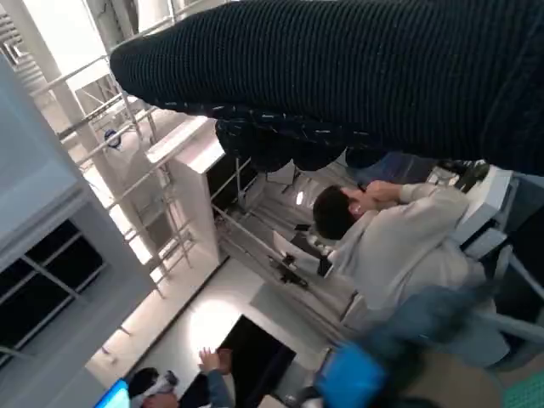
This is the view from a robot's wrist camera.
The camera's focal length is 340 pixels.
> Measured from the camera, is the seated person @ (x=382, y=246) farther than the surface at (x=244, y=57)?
Yes.
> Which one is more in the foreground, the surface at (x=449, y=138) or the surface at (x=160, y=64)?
The surface at (x=449, y=138).
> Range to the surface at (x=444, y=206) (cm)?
108.9 cm.
